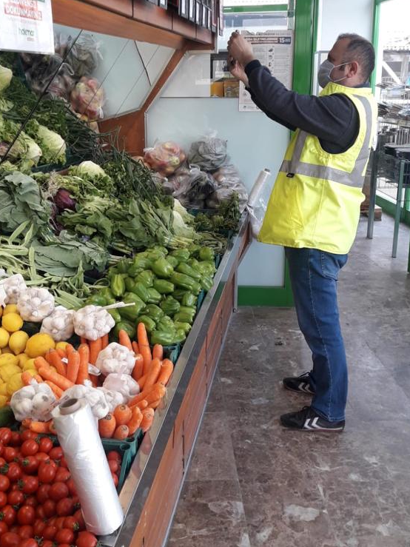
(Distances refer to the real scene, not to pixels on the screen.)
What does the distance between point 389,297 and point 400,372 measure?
1614 mm

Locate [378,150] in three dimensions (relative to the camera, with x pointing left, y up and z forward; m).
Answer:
(-2.38, 1.69, 8.40)

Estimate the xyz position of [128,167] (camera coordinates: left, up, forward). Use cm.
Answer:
(48, 66, 380)

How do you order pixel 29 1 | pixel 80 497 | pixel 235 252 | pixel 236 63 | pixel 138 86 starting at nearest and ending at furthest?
pixel 80 497 < pixel 29 1 < pixel 236 63 < pixel 235 252 < pixel 138 86

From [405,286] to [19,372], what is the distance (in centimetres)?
474

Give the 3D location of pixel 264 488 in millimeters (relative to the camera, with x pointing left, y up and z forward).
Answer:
(-284, -1025, 2963)

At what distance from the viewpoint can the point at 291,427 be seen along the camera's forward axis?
3.49 metres

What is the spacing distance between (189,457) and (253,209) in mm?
2508

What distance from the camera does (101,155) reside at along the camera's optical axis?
3911 mm

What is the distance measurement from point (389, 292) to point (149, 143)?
8.62 feet

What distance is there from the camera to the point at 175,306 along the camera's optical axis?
2.61 m

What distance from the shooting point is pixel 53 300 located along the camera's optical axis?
2.32 m

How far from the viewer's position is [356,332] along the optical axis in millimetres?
4826

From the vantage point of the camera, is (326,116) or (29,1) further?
(326,116)

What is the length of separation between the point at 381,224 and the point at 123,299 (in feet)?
23.0

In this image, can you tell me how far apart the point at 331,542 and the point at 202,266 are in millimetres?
1350

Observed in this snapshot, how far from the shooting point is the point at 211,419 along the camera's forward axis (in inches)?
140

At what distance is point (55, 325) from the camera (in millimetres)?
2209

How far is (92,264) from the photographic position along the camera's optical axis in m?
2.82

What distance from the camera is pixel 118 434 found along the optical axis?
1.67 metres

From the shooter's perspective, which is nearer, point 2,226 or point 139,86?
point 2,226

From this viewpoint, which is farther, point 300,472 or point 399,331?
point 399,331

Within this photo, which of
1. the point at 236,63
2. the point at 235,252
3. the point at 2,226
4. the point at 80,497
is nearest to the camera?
the point at 80,497
